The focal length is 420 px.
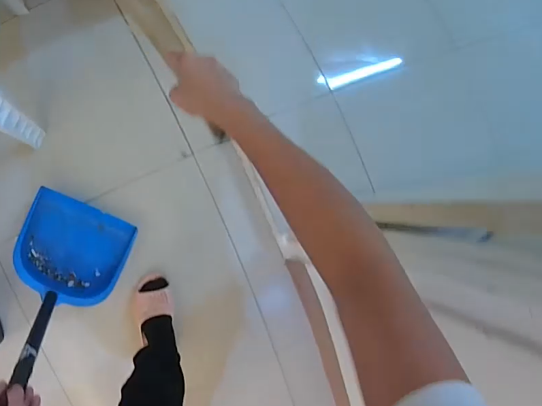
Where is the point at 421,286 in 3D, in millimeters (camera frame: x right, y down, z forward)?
(204, 99, 519)

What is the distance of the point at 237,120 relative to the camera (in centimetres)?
41.0

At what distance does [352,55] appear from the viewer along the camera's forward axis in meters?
1.148

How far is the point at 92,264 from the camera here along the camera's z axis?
98.3cm

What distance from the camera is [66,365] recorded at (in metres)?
0.977

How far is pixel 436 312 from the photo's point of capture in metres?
0.483

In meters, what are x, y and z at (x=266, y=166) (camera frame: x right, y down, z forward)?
(-0.004, -0.034, 0.394)

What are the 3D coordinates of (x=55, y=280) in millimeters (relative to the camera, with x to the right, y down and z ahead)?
(-547, 196, 949)

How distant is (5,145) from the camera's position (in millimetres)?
954

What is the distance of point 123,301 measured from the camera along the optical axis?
3.457 feet

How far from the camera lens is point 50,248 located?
940 mm

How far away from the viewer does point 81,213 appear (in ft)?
3.096

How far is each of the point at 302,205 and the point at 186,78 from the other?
19.5 cm
